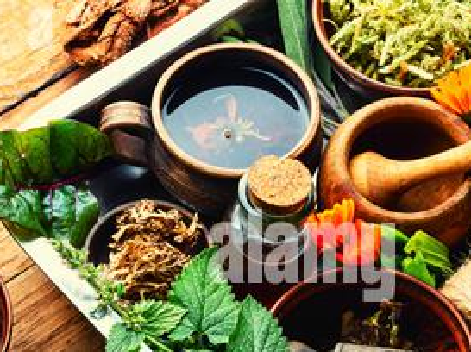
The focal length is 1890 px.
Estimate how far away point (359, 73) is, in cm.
99.0
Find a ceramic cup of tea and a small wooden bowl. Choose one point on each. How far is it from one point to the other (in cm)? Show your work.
Ceramic cup of tea: pixel (218, 121), depth ~ 98.3 cm
Small wooden bowl: pixel (421, 318), depth ~ 96.7 cm
Offset in the image plane ~ 14.6 cm
Depth offset = 98.3 - 96.7 = 1.6 cm
Distance = sqrt(offset in the image plane**2 + depth offset**2) = sqrt(14.6**2 + 1.6**2) = 14.7 cm
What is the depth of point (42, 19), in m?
1.073
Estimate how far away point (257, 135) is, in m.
0.979
